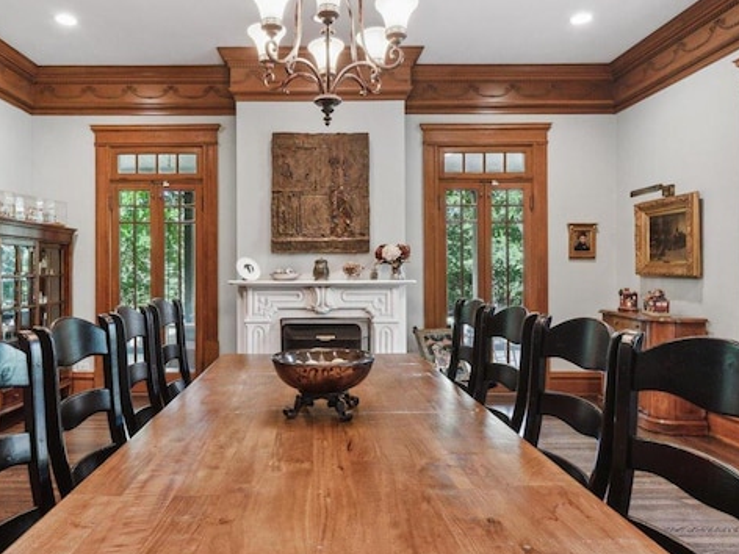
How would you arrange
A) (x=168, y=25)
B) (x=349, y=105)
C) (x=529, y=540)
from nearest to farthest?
(x=529, y=540), (x=168, y=25), (x=349, y=105)

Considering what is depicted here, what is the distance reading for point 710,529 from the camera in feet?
8.70

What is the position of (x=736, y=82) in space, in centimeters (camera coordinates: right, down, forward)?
(241, -129, 396)

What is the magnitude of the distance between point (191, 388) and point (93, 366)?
143 inches

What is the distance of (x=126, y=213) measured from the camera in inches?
200

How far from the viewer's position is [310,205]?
4.83 meters

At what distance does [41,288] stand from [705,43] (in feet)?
17.8

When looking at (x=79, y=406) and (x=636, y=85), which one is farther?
(x=636, y=85)

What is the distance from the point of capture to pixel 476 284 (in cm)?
537

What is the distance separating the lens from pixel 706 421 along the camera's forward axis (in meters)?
4.20

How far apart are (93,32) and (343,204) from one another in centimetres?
238

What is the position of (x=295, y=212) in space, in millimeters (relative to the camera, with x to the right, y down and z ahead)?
(-647, -559, 4819)

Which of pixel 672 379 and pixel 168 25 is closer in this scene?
pixel 672 379

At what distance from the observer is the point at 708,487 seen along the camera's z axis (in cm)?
111

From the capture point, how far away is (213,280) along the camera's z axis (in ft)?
16.6

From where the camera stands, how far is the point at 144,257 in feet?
16.7

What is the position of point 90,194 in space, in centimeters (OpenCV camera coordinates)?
(-258, -76, 499)

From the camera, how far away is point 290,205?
15.8 ft

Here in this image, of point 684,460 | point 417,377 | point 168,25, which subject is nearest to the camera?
point 684,460

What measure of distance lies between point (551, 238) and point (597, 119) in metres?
1.16

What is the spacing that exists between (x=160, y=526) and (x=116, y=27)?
13.9ft

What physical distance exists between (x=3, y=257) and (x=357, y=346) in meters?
2.77

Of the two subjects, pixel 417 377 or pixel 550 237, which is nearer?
pixel 417 377
